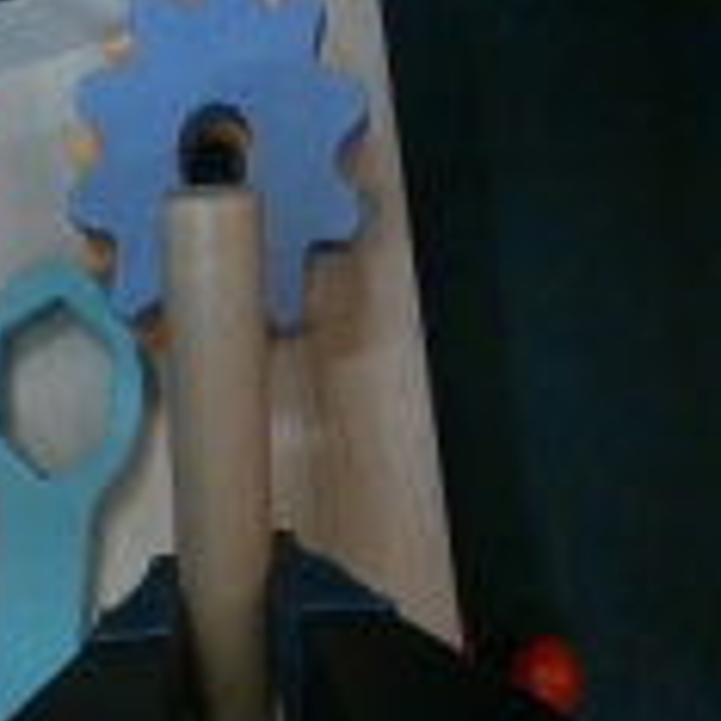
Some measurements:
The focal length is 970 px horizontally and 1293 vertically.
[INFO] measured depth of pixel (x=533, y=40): 33cm
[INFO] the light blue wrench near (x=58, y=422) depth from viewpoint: 20cm
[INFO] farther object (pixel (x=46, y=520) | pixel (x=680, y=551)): pixel (x=680, y=551)
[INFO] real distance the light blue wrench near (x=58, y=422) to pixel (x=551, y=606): 17cm
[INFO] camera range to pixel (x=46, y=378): 20cm
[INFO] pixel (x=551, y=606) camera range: 31cm
